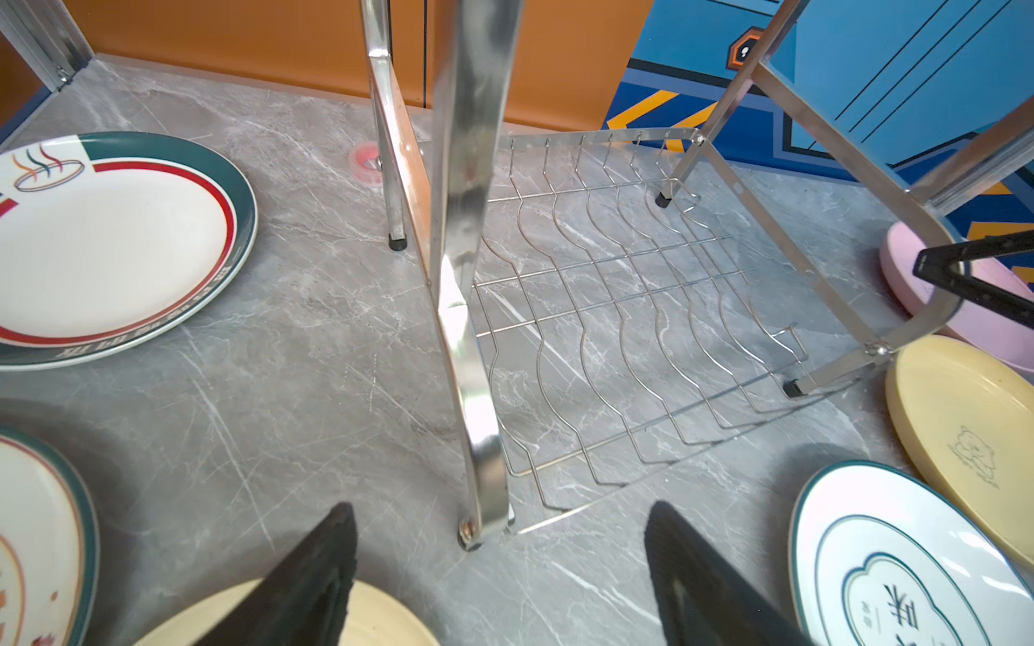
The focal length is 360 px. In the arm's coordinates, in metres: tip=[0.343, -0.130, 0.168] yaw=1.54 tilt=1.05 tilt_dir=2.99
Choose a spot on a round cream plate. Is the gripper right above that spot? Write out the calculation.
Round cream plate: at (382, 622)
Spot straight below the gripper: (448, 551)
Error right in the image ≈ -0.032 m
Error up in the image ≈ -0.030 m
Image right, in the arm's axes = (cos(yaw), sin(yaw)) = (cos(1.54), sin(1.54)) = (0.031, 1.000)
Image up, in the arm's axes = (-sin(yaw), cos(yaw)) = (-1.000, 0.031)
Move = error right * image right + error up * image up = -0.032 * (0.031, 1.000) + (-0.030) * (-1.000, 0.031) = (0.029, -0.033) m
Goal = tip + move = (0.343, -0.130) + (0.029, -0.033) = (0.372, -0.163) m
Length of the move = sqrt(0.029^2 + (-0.033)^2) = 0.044 m
Lined up (within 0.02 m)? 0.044 >= 0.02, so no
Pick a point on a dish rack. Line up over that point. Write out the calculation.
Dish rack: at (619, 359)
Spot straight below the gripper: (448, 551)
Error right in the image ≈ 0.136 m
Error up in the image ≈ 0.131 m
Image right, in the arm's axes = (cos(yaw), sin(yaw)) = (cos(1.54), sin(1.54)) = (0.031, 1.000)
Image up, in the arm's axes = (-sin(yaw), cos(yaw)) = (-1.000, 0.031)
Move = error right * image right + error up * image up = 0.136 * (0.031, 1.000) + 0.131 * (-1.000, 0.031) = (-0.127, 0.140) m
Goal = tip + move = (0.343, -0.130) + (-0.127, 0.140) = (0.216, 0.010) m
Length of the move = sqrt((-0.127)^2 + 0.140^2) = 0.189 m
Lined up before moving (within 0.02 m)? 0.189 >= 0.02, so no
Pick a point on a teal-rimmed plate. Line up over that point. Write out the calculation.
Teal-rimmed plate: at (131, 218)
Spot straight below the gripper: (448, 551)
Error right in the image ≈ -0.264 m
Error up in the image ≈ 0.208 m
Image right, in the arm's axes = (cos(yaw), sin(yaw)) = (cos(1.54), sin(1.54)) = (0.031, 1.000)
Image up, in the arm's axes = (-sin(yaw), cos(yaw)) = (-1.000, 0.031)
Move = error right * image right + error up * image up = -0.264 * (0.031, 1.000) + 0.208 * (-1.000, 0.031) = (-0.216, -0.258) m
Goal = tip + move = (0.343, -0.130) + (-0.216, -0.258) = (0.127, -0.388) m
Length of the move = sqrt((-0.216)^2 + (-0.258)^2) = 0.336 m
Lined up before moving (within 0.02 m)? 0.336 >= 0.02, so no
